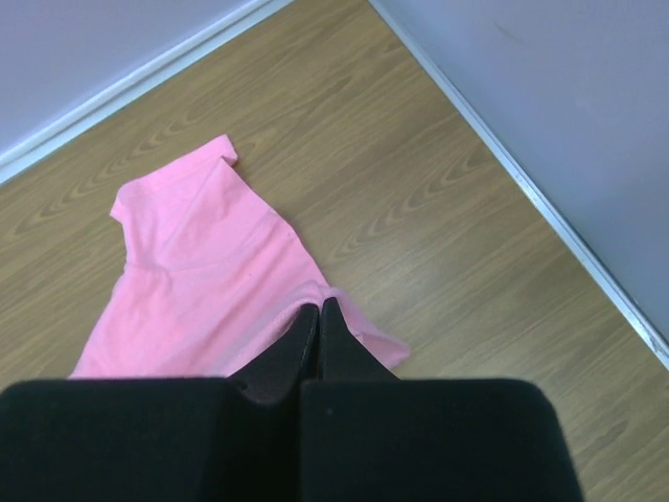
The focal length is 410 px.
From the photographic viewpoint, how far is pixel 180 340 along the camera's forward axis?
1.406 feet

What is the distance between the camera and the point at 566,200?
0.44 meters

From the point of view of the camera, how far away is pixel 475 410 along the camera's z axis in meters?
0.03

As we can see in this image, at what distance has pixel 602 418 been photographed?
0.38m

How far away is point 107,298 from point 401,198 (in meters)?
0.34

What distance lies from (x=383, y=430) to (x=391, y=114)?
1.526 ft

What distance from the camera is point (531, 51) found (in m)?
0.37

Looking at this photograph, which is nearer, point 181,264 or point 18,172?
point 181,264

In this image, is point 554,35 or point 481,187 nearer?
point 554,35

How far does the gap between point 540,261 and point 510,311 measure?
2.35 inches

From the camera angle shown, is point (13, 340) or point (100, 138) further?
point (100, 138)

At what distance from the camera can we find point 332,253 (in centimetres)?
43.4

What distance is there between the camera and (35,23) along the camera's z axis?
1.317 feet

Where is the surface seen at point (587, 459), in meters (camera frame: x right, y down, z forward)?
(0.231, 0.189, 0.375)

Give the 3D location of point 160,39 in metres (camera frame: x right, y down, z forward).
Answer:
(-0.212, -0.259, 0.493)

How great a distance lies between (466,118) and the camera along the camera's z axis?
1.492 feet

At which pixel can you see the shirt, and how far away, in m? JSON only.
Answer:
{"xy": [199, 282], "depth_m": 0.440}

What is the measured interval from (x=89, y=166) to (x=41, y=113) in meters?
0.09
